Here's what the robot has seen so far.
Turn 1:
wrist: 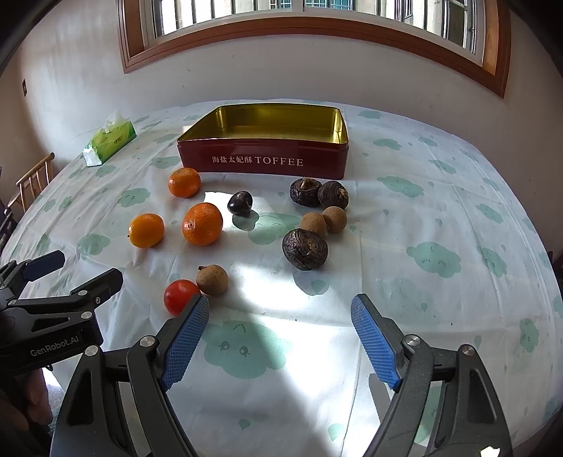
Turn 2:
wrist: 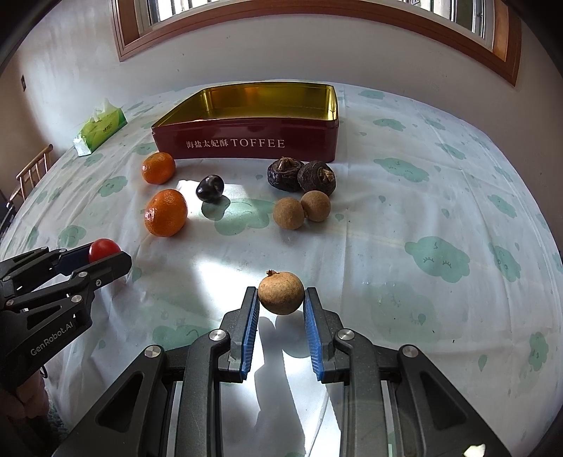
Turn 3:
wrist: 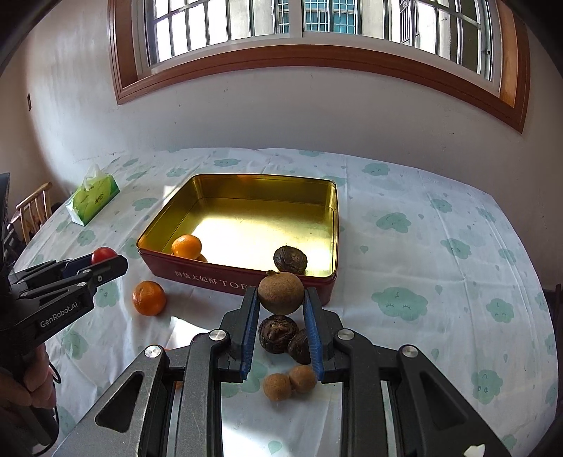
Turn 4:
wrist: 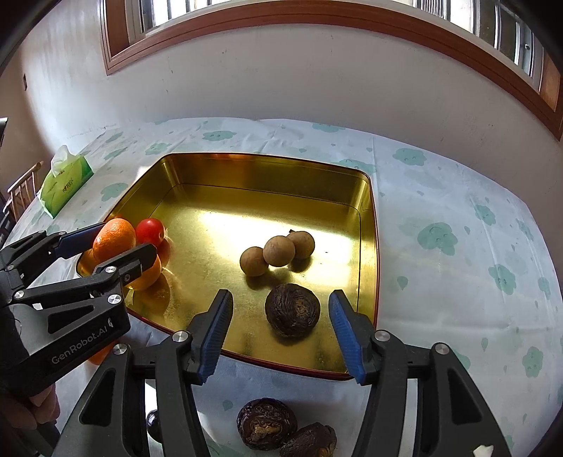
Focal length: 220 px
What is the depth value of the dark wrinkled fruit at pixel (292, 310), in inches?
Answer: 5.3
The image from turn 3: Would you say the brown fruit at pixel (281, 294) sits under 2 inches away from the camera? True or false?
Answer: false
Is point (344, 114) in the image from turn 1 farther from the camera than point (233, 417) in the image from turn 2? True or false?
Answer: true
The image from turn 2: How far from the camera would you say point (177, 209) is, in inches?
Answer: 6.2
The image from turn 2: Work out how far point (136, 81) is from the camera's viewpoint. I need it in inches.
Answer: 24.0
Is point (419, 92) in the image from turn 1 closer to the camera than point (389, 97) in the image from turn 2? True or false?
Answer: false
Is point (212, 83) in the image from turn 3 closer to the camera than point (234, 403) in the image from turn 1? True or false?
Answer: false
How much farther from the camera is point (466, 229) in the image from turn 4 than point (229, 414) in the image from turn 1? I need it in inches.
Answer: 3.9
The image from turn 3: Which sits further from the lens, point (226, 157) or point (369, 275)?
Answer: point (226, 157)
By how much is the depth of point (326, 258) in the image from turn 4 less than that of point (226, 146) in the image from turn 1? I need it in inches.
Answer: 2.4
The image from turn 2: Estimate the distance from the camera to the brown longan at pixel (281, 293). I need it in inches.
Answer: 4.3
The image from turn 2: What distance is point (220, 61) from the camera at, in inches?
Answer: 21.1
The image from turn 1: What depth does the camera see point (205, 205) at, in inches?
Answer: 7.5
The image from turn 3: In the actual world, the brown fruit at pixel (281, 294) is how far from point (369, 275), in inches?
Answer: 6.8
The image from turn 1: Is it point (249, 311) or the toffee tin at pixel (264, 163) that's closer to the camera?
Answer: point (249, 311)
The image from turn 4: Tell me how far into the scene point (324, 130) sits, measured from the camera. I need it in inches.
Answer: 13.6
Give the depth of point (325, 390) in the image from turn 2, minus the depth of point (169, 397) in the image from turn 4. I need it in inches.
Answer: 2.2
